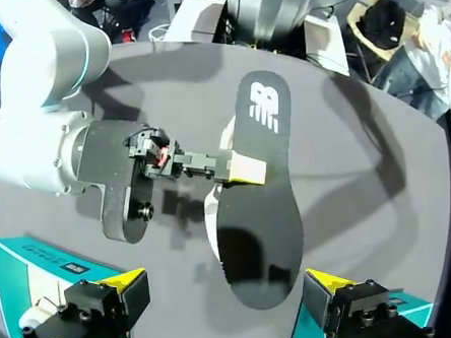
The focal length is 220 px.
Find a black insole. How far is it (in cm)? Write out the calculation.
Pixel: (259, 221)
Endpoints: (222, 192), (290, 188)
Size in the image = √((290 − 222)² + (192 − 188)²) = 68 px
Physical size ≈ 6.7 cm
Depth = focal length × physical size / size in the image = 220 × 6.7 / 68 = 21.7 cm
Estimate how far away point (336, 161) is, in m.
0.476
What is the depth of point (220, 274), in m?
0.433
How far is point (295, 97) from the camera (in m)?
0.480
